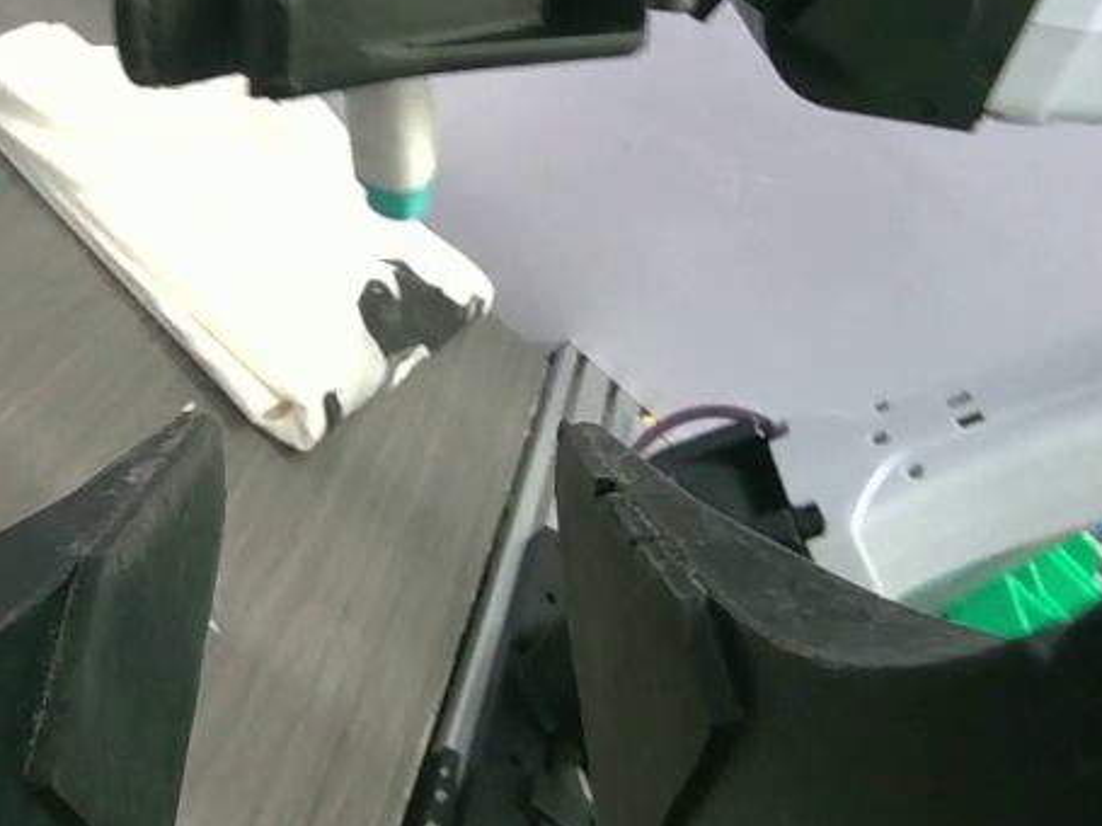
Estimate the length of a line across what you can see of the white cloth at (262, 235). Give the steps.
Physical size ≈ 23.3 cm
Opposite edges: (78, 37), (398, 381)
Size in the image = √((398 − 78)² + (381 − 37)²) = 470 px
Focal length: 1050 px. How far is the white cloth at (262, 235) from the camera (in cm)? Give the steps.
Depth = focal length × physical size ÷ size in the image = 1050 × 23.3 ÷ 470 = 52.1 cm
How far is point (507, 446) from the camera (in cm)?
58.6
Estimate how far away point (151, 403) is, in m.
0.428
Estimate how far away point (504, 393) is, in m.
0.626
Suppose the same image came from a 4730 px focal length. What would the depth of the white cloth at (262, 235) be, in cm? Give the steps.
Depth = focal length × physical size ÷ size in the image = 4730 × 23.3 ÷ 470 = 234.5 cm
